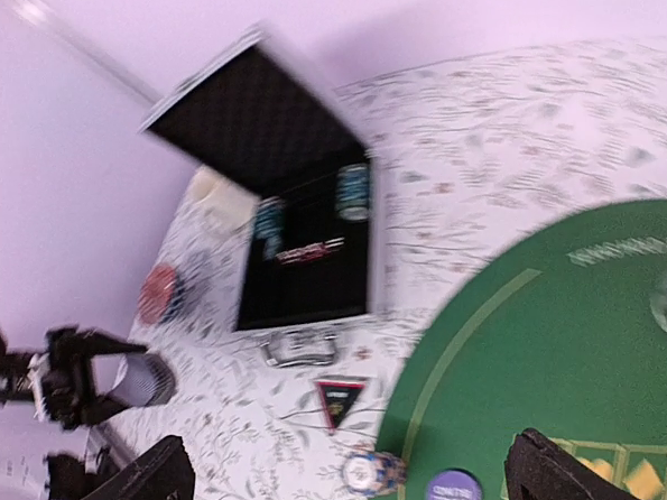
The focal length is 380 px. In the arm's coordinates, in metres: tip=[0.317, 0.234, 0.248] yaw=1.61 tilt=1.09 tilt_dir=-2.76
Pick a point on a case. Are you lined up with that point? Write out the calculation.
Case: at (257, 117)
Spot straight below the gripper: (511, 451)
Gap right in the picture ≈ -0.161 m
Gap up in the picture ≈ 0.346 m
Picture right, in the arm's axes = (cos(yaw), sin(yaw)) = (cos(1.61), sin(1.61)) = (-0.039, 0.999)
Picture up, in the arm's axes = (-sin(yaw), cos(yaw)) = (-0.999, -0.039)
Move = gap right × picture right + gap up × picture up = -0.161 × (-0.039, 0.999) + 0.346 × (-0.999, -0.039) = (-0.339, -0.174) m
New position = tip + move = (0.317, 0.234) + (-0.339, -0.174) = (-0.022, 0.060) m
Length of the move = √((-0.339)² + (-0.174)²) = 0.381 m
Lined up (within 0.02 m)? 0.381 ≥ 0.02, so no
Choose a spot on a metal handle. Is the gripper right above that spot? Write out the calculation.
Metal handle: at (312, 360)
Spot straight below the gripper: (511, 451)
Gap right in the picture ≈ -0.197 m
Gap up in the picture ≈ 0.119 m
Picture right, in the arm's axes = (cos(yaw), sin(yaw)) = (cos(1.61), sin(1.61)) = (-0.039, 0.999)
Picture up, in the arm's axes = (-sin(yaw), cos(yaw)) = (-0.999, -0.039)
Move = gap right × picture right + gap up × picture up = -0.197 × (-0.039, 0.999) + 0.119 × (-0.999, -0.039) = (-0.111, -0.201) m
New position = tip + move = (0.317, 0.234) + (-0.111, -0.201) = (0.206, 0.033) m
Length of the move = √((-0.111)² + (-0.201)²) = 0.230 m
Lined up (within 0.02 m)? 0.230 ≥ 0.02, so no
